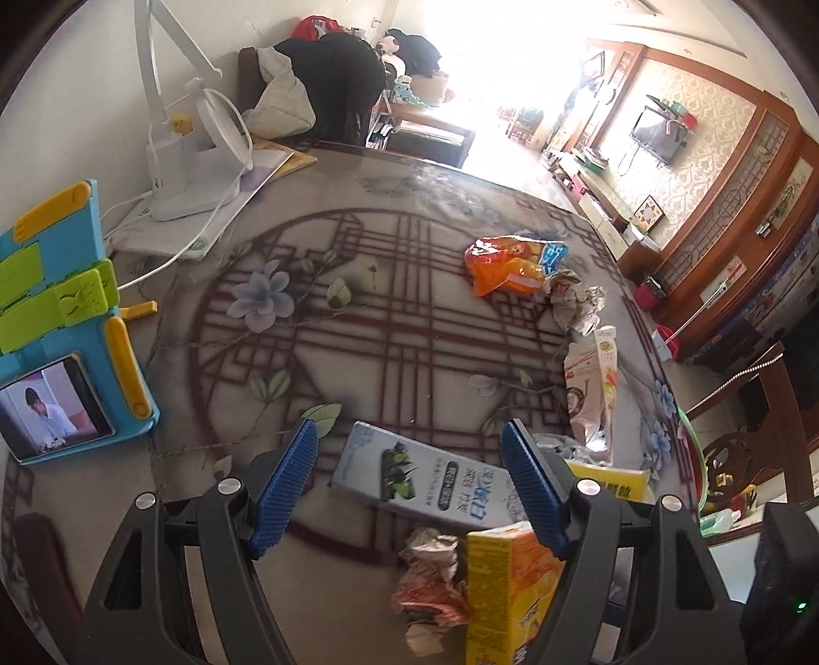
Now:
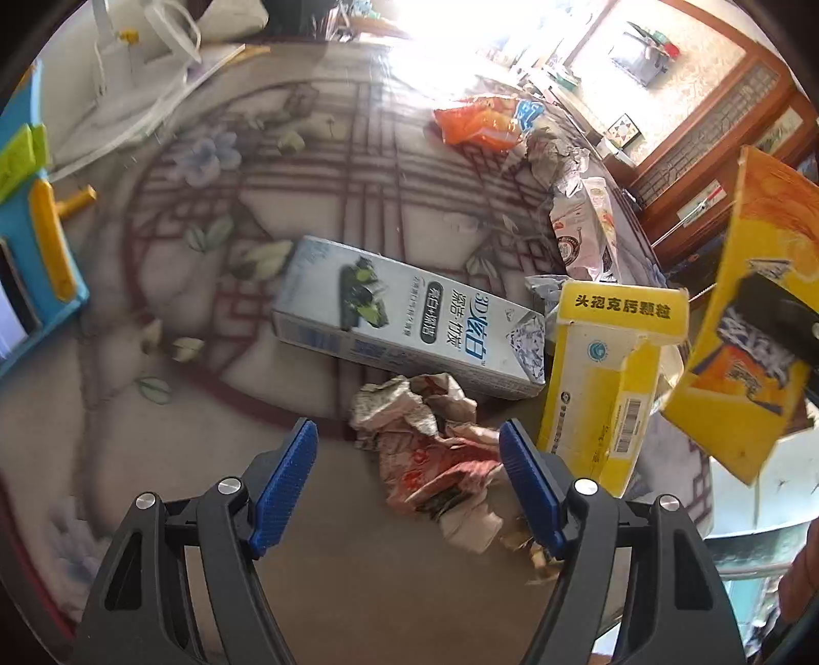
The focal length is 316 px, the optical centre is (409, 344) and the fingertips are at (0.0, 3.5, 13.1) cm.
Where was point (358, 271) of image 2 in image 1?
[395, 454]
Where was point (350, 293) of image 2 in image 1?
[388, 472]
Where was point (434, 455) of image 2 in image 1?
[438, 589]
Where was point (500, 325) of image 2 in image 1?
[500, 492]
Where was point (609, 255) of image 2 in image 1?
[605, 417]
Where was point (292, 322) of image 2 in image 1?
[345, 489]
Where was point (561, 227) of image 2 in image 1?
[571, 377]
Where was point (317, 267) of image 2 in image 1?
[364, 449]
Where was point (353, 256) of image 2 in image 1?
[392, 441]
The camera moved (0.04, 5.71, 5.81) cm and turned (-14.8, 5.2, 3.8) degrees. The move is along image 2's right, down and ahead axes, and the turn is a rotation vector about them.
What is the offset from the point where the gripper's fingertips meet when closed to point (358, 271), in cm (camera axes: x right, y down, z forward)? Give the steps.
In image 1: (395, 454)
Lens distortion: too large to triangulate
Depth ≈ 15.3 cm
Right of the camera = (x - centre x) * depth / focal length = (358 - 409) * 15.3 / 316 = -2.5 cm
Down from the camera = (y - centre y) * depth / focal length = (271 - 344) * 15.3 / 316 = -3.5 cm
From the fingertips = (right, down, depth) - fingertips = (-2.5, -3.5, 15.3) - (0.0, 3.5, 13.1) = (-2.5, -7.0, 2.2) cm
Is that point where the fingertips would close? no
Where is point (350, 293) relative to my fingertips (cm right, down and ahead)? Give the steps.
In image 1: (388, 472)
Lens distortion: too large to triangulate
Depth ≈ 14.7 cm
Right of the camera = (x - centre x) * depth / focal length = (350 - 409) * 14.7 / 316 = -2.7 cm
Down from the camera = (y - centre y) * depth / focal length = (293 - 344) * 14.7 / 316 = -2.4 cm
From the fingertips = (right, down, depth) - fingertips = (-2.7, -2.4, 14.7) - (0.0, 3.5, 13.1) = (-2.7, -5.9, 1.6) cm
Is that point where the fingertips would close? no
